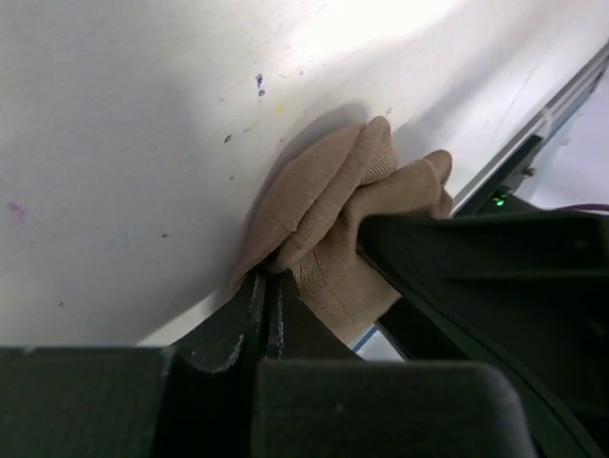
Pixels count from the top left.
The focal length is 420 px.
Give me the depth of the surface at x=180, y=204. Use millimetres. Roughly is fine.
109 millimetres

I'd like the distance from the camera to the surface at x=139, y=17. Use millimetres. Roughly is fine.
75 millimetres

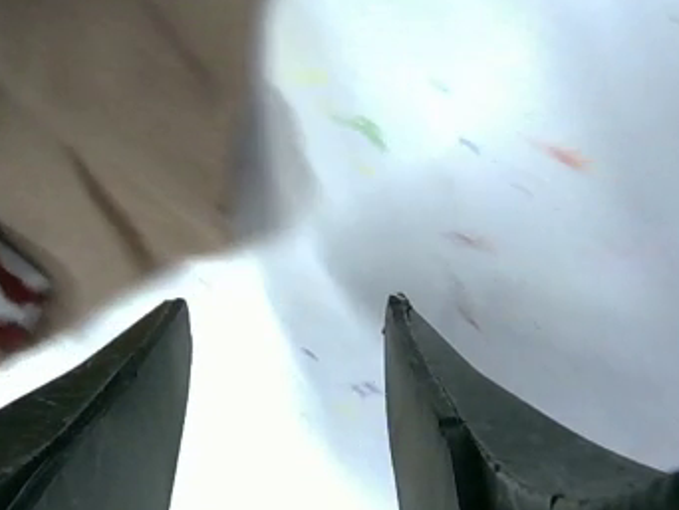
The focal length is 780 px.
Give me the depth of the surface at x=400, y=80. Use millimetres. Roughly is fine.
148 millimetres

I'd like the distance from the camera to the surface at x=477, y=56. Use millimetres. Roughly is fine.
141 millimetres

